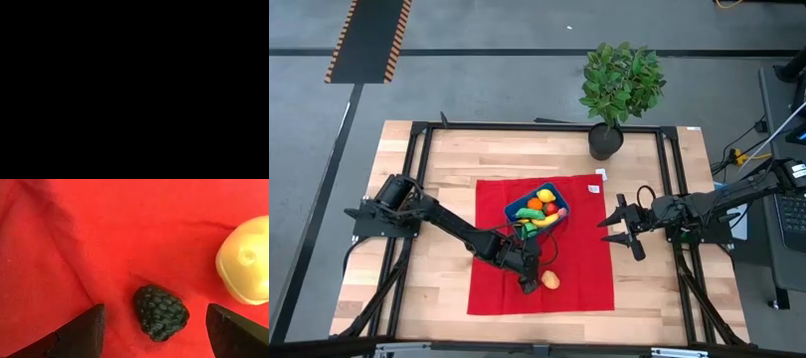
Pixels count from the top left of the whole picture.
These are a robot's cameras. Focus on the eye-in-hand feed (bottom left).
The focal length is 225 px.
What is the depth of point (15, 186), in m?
0.109
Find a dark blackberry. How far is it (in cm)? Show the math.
Location: (161, 312)
Edges: (141, 287), (174, 333)
Size in the image = √((174 - 141)² + (333 - 287)²) = 57 px
True size ≈ 2.9 cm
Distance from the camera = focal length × true size / size in the image = 225 × 2.9 / 57 = 11.4 cm
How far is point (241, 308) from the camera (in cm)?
13.2
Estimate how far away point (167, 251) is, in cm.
12.5
